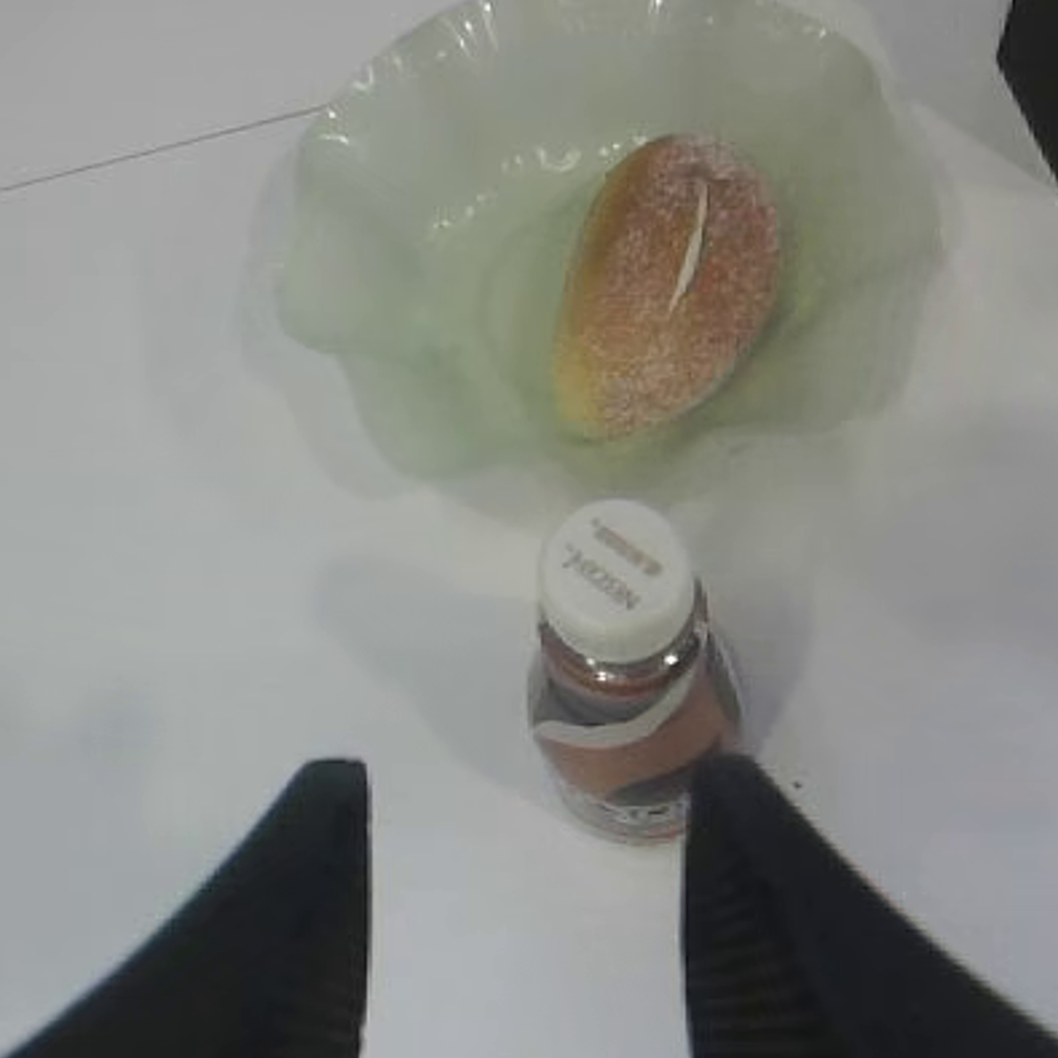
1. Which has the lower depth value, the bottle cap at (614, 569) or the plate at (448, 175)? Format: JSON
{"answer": "bottle cap"}
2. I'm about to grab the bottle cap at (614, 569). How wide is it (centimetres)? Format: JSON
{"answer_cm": 3.3}
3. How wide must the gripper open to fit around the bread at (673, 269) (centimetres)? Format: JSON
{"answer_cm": 6.7}
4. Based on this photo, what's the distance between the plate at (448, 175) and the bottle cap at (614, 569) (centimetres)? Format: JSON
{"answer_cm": 27.1}
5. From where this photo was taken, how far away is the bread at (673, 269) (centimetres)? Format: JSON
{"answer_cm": 41.3}
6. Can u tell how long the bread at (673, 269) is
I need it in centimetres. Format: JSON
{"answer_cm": 9.9}
